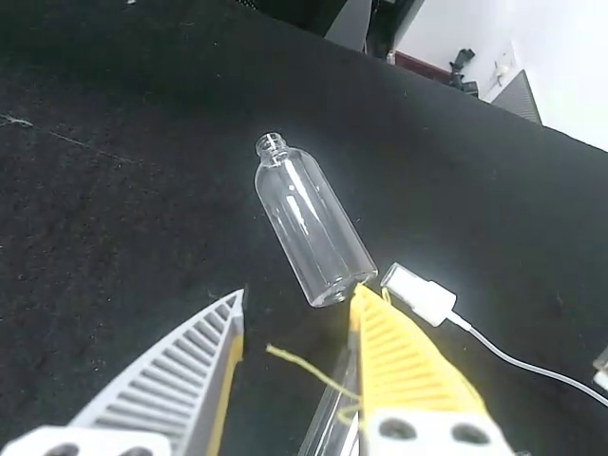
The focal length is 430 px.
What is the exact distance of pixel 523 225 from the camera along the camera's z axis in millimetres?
343

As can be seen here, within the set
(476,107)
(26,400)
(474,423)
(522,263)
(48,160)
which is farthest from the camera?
(476,107)

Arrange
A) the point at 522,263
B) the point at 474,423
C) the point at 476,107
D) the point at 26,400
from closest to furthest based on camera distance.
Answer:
1. the point at 474,423
2. the point at 26,400
3. the point at 522,263
4. the point at 476,107

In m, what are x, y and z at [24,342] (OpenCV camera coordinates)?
(-0.122, 0.055, 0.197)

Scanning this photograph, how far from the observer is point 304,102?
34.0cm

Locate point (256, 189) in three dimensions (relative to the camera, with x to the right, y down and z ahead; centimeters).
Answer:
(-2.1, -2.0, 25.9)

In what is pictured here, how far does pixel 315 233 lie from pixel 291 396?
0.278 feet

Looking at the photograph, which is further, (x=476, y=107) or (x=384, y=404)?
(x=476, y=107)

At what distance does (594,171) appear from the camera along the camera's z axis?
416 millimetres

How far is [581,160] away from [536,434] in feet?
0.934

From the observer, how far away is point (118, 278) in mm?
225

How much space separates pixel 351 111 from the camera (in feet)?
1.151

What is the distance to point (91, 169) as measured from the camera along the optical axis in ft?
0.832

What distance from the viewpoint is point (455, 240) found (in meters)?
0.311

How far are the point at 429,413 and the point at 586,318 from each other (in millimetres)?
302

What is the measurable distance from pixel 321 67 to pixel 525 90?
115.0cm

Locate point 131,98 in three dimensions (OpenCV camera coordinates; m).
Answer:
(-0.108, -0.083, 0.291)

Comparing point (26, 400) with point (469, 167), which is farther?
point (469, 167)

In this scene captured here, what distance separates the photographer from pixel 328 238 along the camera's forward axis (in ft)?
0.760

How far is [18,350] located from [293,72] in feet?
0.889

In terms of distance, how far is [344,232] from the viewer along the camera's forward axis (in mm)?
233

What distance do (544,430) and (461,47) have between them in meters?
1.679

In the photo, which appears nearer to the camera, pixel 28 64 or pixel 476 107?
pixel 28 64
